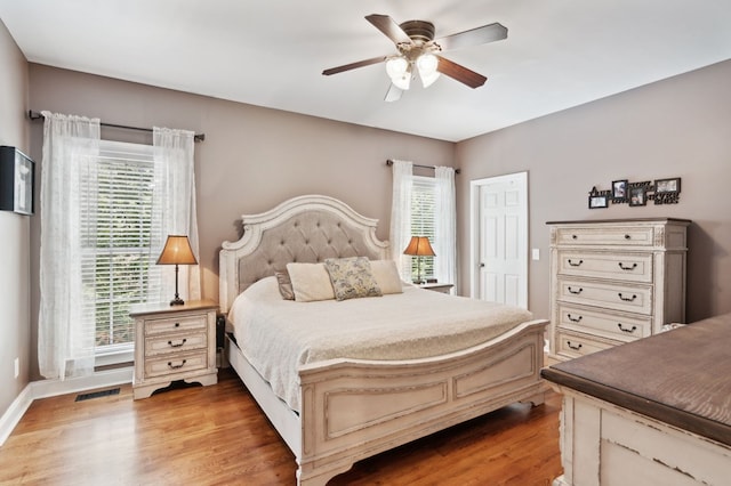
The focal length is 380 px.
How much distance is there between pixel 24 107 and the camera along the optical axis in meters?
2.85

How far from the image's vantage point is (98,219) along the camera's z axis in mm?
3127

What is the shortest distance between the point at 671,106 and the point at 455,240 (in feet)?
8.56

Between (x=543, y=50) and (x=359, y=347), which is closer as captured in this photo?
(x=359, y=347)

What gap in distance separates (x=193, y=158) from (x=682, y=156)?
4.22 m

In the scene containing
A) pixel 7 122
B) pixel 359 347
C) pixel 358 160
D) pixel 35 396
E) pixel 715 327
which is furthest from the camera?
pixel 358 160

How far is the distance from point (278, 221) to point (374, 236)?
1127mm

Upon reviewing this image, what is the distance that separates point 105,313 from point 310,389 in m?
2.32

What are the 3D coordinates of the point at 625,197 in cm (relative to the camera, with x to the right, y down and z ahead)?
(238, -41, 348)

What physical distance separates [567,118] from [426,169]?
1.70 metres

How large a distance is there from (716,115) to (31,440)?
5.32 m

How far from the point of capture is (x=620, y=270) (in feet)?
10.2

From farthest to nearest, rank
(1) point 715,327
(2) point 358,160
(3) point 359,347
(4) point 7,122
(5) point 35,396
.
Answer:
(2) point 358,160 > (5) point 35,396 > (4) point 7,122 > (3) point 359,347 > (1) point 715,327

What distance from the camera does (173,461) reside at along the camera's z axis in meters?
2.15

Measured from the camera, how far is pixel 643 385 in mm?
736

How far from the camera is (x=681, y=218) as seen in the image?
3133 mm

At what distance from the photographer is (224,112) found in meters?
3.69

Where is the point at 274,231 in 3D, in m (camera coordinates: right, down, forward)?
(-0.90, -0.12, 3.77)

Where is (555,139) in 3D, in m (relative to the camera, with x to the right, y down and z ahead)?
(2.03, -1.10, 4.05)

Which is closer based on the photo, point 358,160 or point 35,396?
point 35,396

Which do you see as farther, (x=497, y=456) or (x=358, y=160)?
(x=358, y=160)

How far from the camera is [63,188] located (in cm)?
295

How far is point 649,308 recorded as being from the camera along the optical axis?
2.93 m
